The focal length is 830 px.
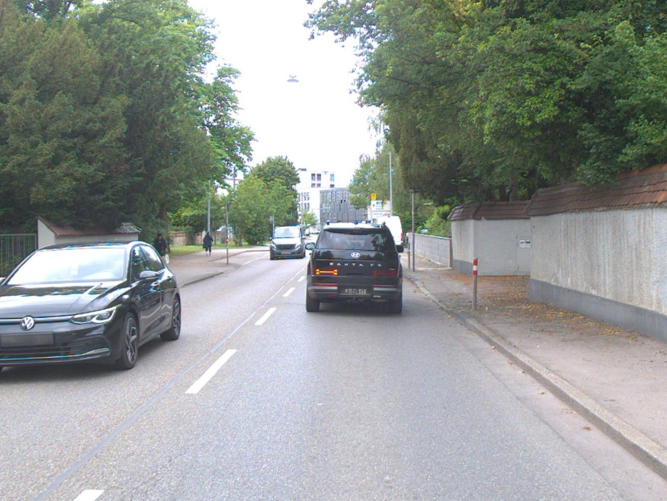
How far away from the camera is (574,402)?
7.51 metres

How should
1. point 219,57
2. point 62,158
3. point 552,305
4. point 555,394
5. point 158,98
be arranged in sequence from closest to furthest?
point 555,394
point 552,305
point 62,158
point 158,98
point 219,57

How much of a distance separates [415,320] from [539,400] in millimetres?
7200

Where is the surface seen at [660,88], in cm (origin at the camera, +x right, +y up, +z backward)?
(399, 188, -989)

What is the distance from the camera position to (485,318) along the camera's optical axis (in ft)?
46.2

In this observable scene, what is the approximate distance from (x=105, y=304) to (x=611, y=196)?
7.70 m

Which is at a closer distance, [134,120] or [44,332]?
[44,332]

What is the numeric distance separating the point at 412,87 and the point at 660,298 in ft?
22.3

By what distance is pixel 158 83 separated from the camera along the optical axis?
88.9ft

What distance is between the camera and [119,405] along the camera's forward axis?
7.64 meters

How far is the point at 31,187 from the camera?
23.2 m

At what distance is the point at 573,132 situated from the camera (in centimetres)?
1282

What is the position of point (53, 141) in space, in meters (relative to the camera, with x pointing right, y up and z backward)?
(-7.68, 2.86, -23.08)

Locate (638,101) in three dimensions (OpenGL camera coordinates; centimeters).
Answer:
(393, 183, -1049)

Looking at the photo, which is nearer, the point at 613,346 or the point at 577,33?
the point at 613,346

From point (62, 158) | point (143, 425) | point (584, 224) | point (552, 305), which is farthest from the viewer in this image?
point (62, 158)

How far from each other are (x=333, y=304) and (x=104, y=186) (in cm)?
1272

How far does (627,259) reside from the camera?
1194cm

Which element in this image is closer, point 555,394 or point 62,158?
point 555,394

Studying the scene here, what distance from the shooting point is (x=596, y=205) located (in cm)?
1319

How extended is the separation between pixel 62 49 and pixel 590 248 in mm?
16576

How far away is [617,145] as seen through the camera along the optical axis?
1183cm

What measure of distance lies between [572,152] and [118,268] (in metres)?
7.54
